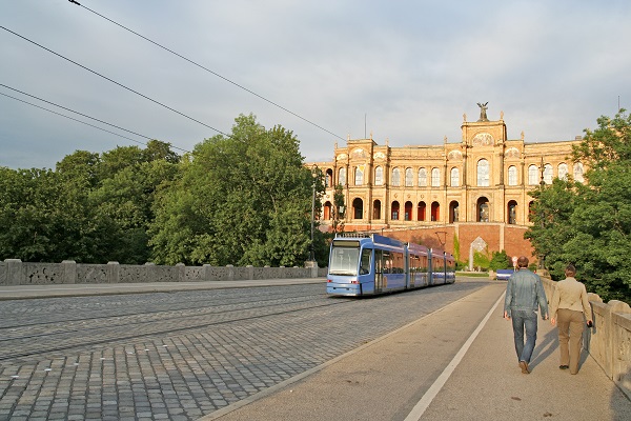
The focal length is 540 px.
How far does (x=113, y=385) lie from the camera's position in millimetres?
6637

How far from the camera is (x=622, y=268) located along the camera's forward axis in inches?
1195

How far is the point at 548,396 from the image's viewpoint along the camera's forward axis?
22.5ft

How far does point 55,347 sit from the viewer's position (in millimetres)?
9203

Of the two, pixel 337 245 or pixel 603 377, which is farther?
pixel 337 245

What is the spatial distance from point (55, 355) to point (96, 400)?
3074 mm

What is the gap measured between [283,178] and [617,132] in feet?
95.5

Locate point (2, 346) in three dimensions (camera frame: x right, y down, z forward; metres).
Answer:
(-5.32, 2.32, 9.14)

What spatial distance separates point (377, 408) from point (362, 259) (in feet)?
59.1

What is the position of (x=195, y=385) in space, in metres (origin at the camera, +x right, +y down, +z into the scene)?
(-1.54, 2.23, 6.86)

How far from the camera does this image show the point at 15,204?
3991 centimetres

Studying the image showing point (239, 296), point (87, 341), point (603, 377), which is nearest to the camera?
point (603, 377)

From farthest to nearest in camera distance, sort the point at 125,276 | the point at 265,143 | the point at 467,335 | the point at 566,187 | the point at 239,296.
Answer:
the point at 265,143
the point at 566,187
the point at 125,276
the point at 239,296
the point at 467,335

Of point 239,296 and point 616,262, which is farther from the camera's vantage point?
point 616,262

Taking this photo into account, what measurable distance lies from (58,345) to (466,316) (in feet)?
42.5

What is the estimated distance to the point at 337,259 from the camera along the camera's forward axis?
24.3m

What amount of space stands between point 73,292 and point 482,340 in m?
15.9

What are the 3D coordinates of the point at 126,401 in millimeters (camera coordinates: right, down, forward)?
(-2096, 2119, 5965)

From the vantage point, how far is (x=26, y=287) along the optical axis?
22.5m

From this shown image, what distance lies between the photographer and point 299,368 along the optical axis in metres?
8.26

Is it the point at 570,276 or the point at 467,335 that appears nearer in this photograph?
the point at 570,276

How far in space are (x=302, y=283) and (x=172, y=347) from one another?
1164 inches

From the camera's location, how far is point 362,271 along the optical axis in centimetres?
2392
